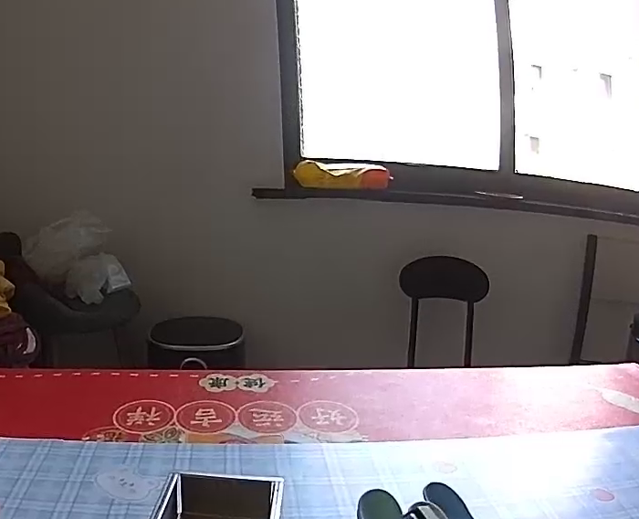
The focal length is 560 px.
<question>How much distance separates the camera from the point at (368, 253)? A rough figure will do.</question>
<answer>about 1.5 meters</answer>
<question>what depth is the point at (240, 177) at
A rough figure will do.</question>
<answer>about 1.4 meters</answer>
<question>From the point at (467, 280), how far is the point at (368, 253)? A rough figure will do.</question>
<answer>about 0.3 meters</answer>
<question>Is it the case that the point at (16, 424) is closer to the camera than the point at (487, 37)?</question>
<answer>yes</answer>
